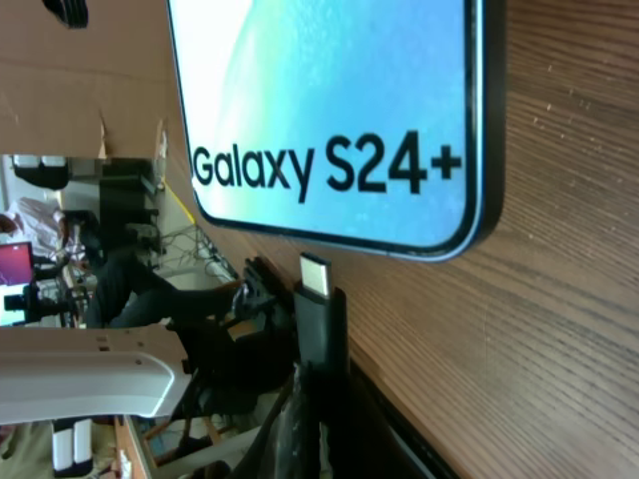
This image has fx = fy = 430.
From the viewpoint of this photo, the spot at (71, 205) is 357.3cm away.
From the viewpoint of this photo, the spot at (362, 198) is 6.8cm away.
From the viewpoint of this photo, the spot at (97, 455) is 170.4cm away.
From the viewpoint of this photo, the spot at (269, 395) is 42.0cm away.
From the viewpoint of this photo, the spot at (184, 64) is 9.5cm away.
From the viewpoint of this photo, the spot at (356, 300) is 42.6cm away.
